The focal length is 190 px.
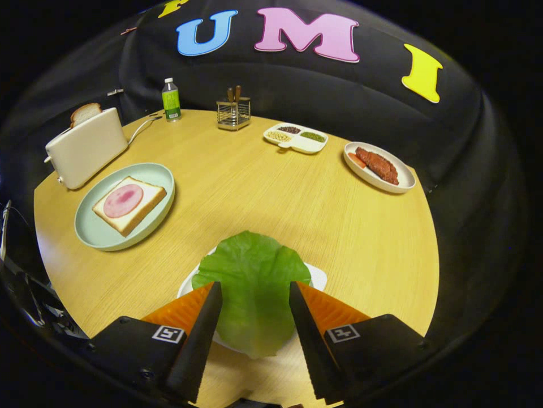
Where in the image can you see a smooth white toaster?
(87, 148)

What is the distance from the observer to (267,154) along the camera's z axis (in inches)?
15.83

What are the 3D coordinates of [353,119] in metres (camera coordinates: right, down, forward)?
(0.282, -0.327, 0.524)

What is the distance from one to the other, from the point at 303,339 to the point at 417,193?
45.2 centimetres

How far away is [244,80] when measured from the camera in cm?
54.3

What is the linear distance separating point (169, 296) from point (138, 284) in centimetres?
4.7

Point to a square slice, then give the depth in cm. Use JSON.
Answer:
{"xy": [129, 204], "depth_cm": 22.1}

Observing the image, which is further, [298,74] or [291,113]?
[291,113]

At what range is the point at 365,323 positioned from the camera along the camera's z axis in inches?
2.64

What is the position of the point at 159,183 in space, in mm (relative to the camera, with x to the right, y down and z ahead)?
(-196, -44, 283)

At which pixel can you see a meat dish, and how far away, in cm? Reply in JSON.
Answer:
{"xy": [403, 177], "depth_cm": 37.5}

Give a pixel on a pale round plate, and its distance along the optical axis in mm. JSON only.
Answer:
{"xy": [158, 173], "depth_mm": 288}

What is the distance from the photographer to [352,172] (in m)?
0.378

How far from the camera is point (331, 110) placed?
53.1cm

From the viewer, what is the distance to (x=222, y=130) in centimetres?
49.8

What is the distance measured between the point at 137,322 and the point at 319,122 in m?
0.700

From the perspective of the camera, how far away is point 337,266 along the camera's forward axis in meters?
0.211

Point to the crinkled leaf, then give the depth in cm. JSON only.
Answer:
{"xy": [250, 283], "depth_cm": 15.4}

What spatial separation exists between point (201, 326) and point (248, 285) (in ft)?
0.259

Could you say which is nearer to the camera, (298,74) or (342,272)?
(342,272)

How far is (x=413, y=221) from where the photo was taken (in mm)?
280

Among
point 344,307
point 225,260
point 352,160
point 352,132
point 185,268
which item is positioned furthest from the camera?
point 352,132
